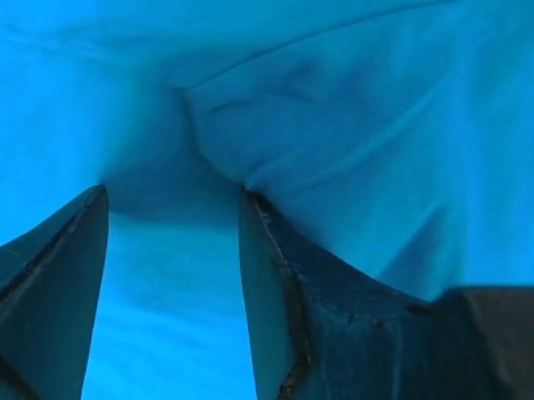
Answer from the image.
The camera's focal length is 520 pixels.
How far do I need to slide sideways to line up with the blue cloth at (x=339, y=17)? Right: 40 mm.
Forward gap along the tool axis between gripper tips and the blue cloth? 18 mm.
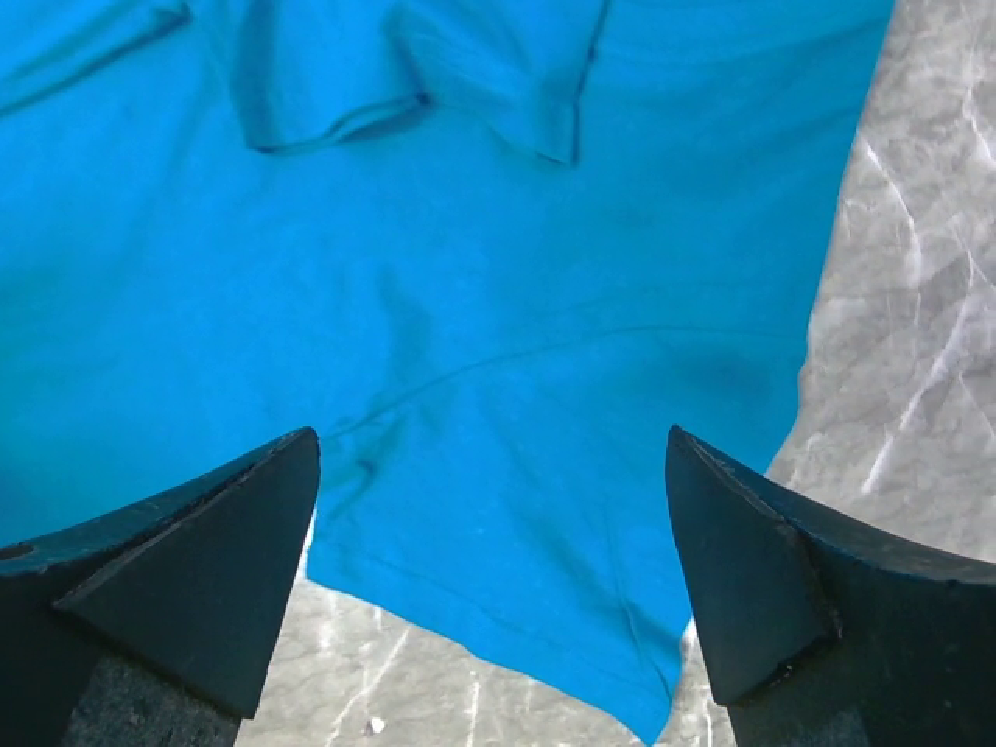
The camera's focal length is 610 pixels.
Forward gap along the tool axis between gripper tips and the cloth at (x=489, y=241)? 120 mm.
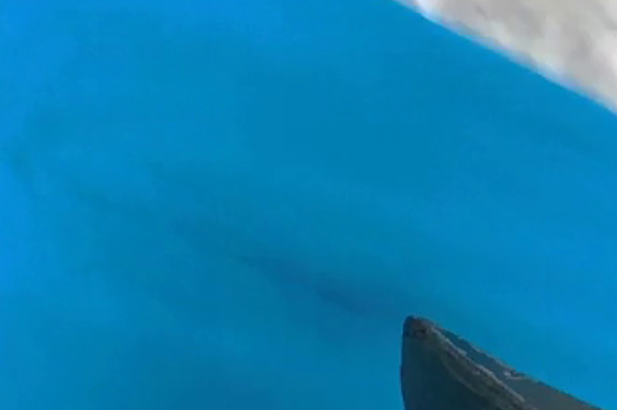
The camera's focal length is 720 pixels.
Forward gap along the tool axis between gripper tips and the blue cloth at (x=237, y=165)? 114 mm.
